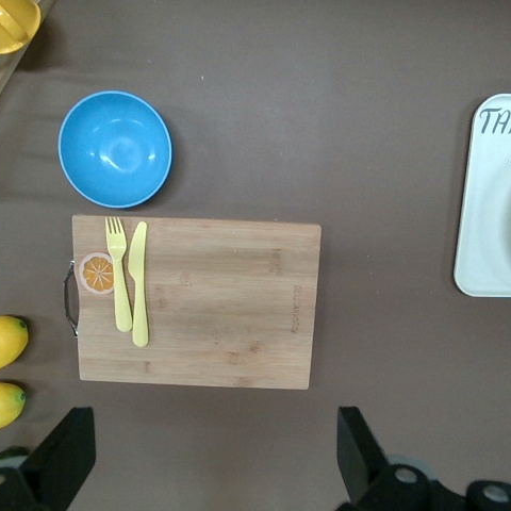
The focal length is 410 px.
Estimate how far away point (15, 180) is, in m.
0.55
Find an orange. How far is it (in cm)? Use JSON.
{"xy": [96, 274], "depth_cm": 55.3}
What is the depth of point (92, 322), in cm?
57.1
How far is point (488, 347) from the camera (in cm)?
58.5
